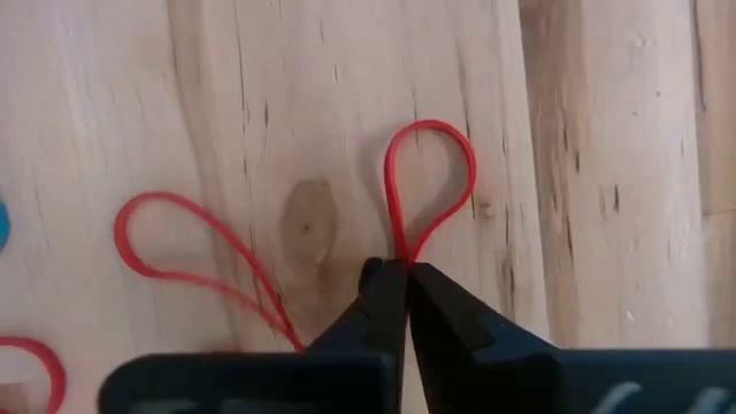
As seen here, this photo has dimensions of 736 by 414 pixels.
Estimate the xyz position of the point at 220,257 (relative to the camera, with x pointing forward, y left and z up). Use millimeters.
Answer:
(94, 40, -12)

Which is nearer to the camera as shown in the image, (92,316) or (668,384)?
(668,384)

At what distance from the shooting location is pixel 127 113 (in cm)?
8.7

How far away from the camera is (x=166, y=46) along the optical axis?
0.278ft

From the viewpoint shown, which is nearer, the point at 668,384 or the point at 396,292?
the point at 668,384

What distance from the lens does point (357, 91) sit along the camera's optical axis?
3.46 inches

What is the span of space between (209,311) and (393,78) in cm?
7.4

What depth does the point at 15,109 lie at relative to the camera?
8.9cm

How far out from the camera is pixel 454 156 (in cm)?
8.7

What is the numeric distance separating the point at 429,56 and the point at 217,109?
0.05 meters

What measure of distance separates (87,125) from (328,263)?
0.218 feet

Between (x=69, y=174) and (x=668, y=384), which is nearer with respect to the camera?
(x=668, y=384)

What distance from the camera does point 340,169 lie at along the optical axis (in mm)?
89

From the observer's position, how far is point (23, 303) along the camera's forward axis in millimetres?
95

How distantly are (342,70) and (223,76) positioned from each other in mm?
27

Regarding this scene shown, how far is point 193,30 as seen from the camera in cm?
8.5

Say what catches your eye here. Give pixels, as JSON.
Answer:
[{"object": "red rubber band", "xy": [429, 184]}]

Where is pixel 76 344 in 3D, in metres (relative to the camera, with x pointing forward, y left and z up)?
(0.096, 0.079, -0.036)
